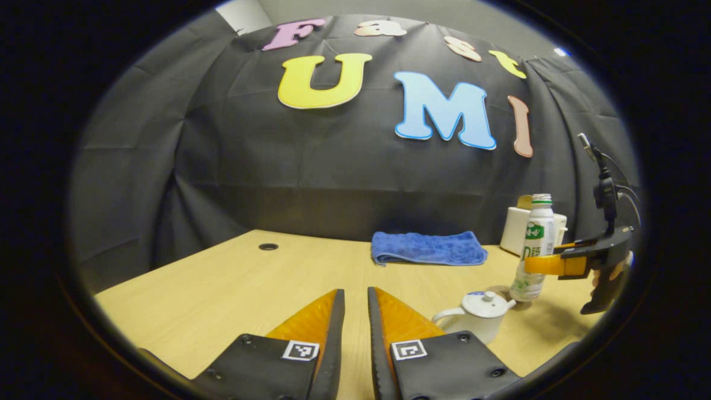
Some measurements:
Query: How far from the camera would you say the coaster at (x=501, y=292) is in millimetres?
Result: The estimated depth of the coaster at (x=501, y=292) from the camera is 256mm.
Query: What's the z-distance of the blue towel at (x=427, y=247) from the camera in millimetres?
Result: The blue towel at (x=427, y=247) appears at a camera distance of 499mm.
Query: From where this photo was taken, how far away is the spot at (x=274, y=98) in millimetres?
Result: The scene depth at the spot at (x=274, y=98) is 555mm.
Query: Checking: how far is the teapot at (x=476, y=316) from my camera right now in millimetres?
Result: The estimated depth of the teapot at (x=476, y=316) from the camera is 134mm.
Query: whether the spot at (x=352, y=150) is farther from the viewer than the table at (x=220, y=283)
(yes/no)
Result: yes
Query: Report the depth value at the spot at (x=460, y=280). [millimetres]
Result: Seen from the camera, the spot at (x=460, y=280) lies at a depth of 347mm.
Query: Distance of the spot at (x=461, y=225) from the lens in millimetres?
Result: Seen from the camera, the spot at (x=461, y=225) lies at a depth of 593mm.
